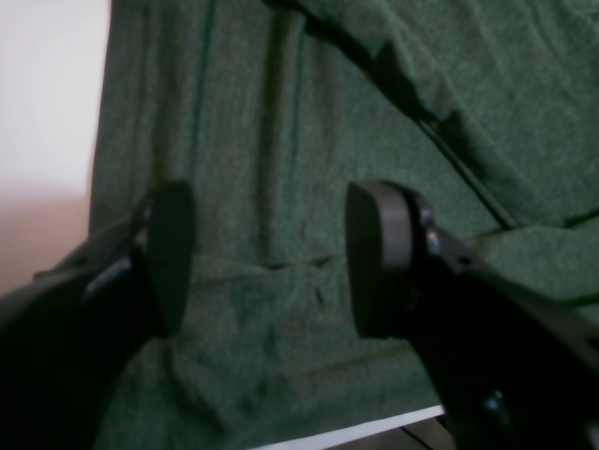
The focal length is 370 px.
Operator: Now find how far the fabric at (312,110) is from the surface at (397,240). Give it in cm. Answer in JSON.
Robot: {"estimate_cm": 10.5}
Operator: The surface at (465,191) or the surface at (58,215): which one is nearer the camera? Answer in JSON.
Robot: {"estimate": "surface at (58,215)"}
Operator: What's the distance from my viewpoint to the fabric at (312,110) in cm? Answer in JSON.
Robot: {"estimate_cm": 17.0}
Operator: What's the camera's distance to the surface at (87,286) in cm? Answer in JSON.
Robot: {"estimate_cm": 6.9}
Operator: Next, the distance between the surface at (465,191) and the surface at (272,82). Give it in cm. Answer in JSON.
Robot: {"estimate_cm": 11.2}
Operator: Report the depth value at the surface at (272,82). Give it in cm. Answer in JSON.
Robot: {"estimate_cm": 16.3}
